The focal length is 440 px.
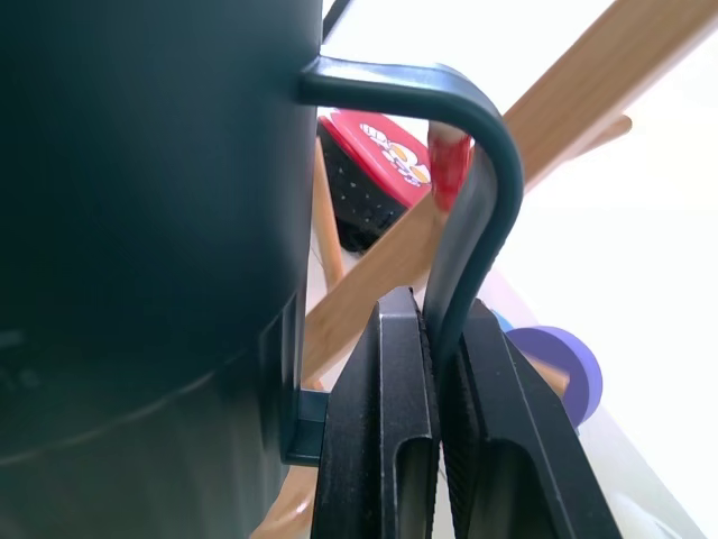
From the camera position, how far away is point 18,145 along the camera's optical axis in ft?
0.156

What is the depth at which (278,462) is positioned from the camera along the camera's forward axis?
9.5cm

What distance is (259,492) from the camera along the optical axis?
0.093 m

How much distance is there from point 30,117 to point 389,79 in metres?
0.041

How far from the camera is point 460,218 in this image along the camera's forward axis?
7.0cm

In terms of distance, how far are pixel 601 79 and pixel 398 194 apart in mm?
320

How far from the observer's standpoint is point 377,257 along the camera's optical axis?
0.162m

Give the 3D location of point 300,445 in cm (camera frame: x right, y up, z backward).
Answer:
(-1.2, -3.9, -9.8)

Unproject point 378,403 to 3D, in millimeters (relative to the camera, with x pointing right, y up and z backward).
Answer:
(4, -19, -63)

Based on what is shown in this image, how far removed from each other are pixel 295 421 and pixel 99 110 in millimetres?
74

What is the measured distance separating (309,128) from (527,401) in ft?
0.173

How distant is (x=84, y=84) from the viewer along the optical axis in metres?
0.047

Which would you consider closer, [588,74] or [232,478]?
[232,478]

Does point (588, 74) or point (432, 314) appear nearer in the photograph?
point (432, 314)

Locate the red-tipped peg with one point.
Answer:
(449, 168)

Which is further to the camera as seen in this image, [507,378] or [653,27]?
[653,27]

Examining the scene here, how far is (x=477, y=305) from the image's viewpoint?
0.080 meters

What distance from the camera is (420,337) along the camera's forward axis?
0.073m
